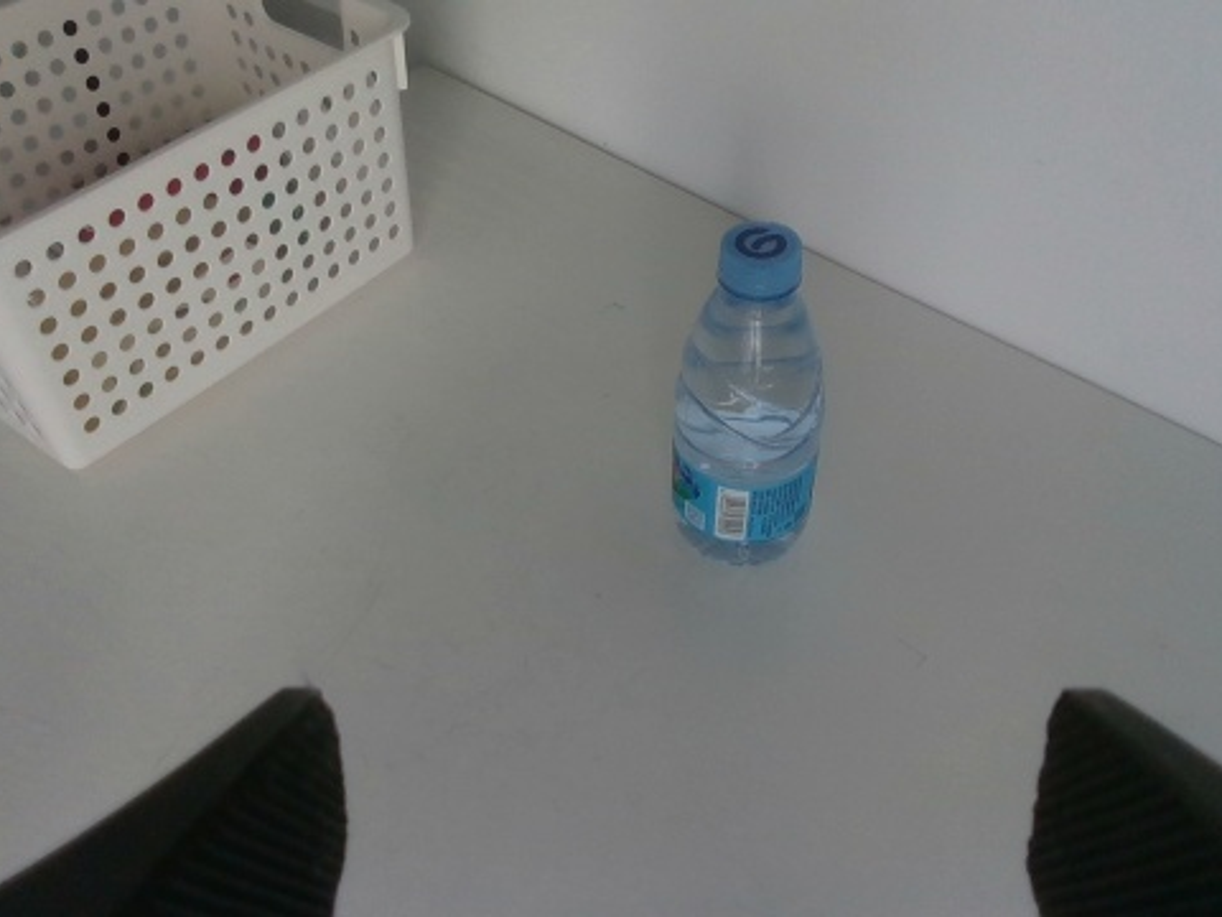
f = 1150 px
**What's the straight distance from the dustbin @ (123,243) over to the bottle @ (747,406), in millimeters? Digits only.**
295

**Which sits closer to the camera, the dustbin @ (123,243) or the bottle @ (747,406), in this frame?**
bottle

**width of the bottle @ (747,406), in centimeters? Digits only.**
6.0

